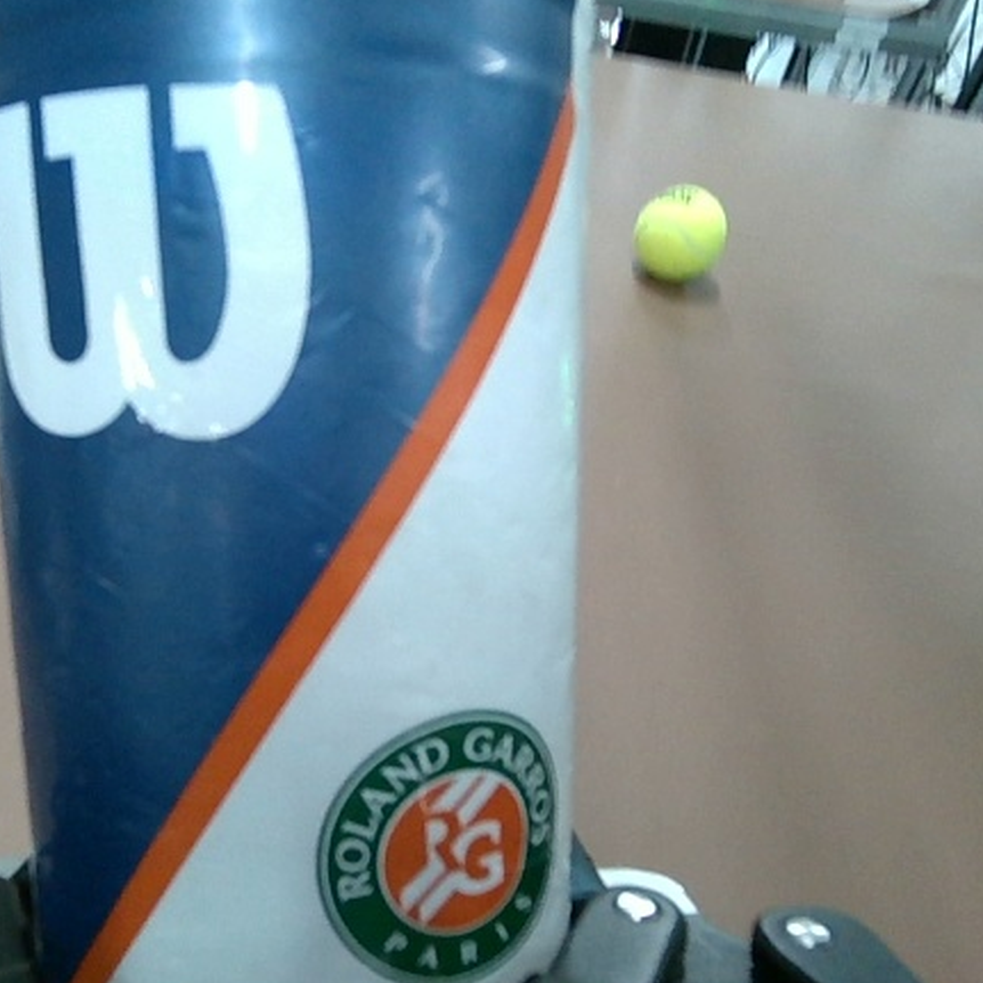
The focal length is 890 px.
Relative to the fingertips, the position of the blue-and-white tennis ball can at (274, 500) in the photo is higher.
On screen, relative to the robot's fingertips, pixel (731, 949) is lower.
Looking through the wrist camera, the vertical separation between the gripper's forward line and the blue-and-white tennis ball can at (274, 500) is 0.07 m up.
